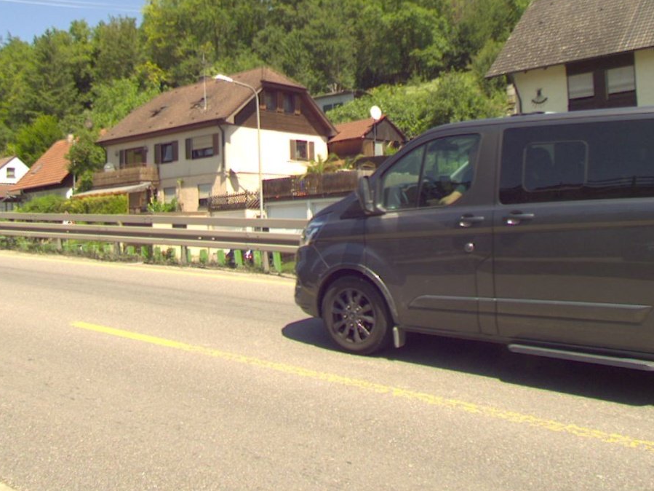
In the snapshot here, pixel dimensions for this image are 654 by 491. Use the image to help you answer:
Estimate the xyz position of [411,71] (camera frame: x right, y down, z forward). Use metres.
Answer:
(8.99, -18.45, 78.91)

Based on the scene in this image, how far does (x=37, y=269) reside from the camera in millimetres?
5699

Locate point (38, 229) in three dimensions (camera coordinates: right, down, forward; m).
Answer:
(-2.36, -0.12, 5.75)

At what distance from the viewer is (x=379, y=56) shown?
78627mm

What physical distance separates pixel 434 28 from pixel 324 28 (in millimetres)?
11410

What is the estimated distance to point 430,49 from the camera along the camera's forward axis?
2949 inches

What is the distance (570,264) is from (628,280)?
38cm

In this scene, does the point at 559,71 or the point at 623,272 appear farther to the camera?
the point at 559,71

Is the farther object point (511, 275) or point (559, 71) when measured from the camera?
point (559, 71)

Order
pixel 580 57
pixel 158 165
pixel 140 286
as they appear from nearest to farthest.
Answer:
pixel 140 286 → pixel 580 57 → pixel 158 165

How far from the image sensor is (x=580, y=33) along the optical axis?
3523cm

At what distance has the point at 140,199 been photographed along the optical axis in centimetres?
4323

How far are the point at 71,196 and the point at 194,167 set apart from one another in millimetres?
17041

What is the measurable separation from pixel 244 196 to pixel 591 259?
107 ft

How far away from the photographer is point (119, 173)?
46533 mm

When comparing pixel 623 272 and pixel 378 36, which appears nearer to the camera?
pixel 623 272

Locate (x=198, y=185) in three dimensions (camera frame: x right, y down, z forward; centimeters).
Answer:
(-756, -339, 4161)

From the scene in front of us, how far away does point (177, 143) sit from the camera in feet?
140

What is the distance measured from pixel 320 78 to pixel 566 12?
3969cm

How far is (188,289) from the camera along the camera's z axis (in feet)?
33.7

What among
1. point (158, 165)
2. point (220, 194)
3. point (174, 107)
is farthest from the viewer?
point (174, 107)

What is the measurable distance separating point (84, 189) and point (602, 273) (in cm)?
4979

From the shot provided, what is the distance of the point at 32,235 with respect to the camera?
18.5ft
